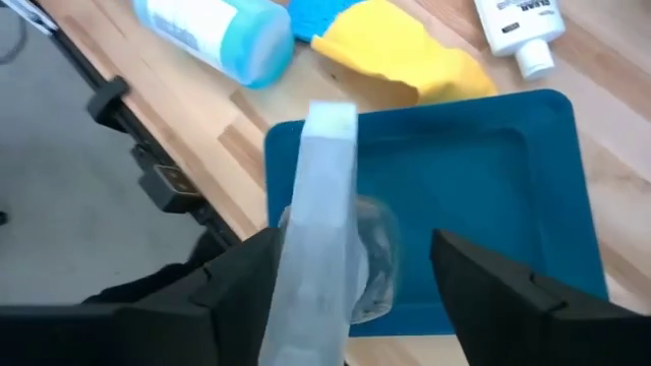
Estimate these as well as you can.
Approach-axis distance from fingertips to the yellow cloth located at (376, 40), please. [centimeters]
approx. 27.4 centimeters
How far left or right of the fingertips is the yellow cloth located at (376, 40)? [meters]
0.042 meters to the right
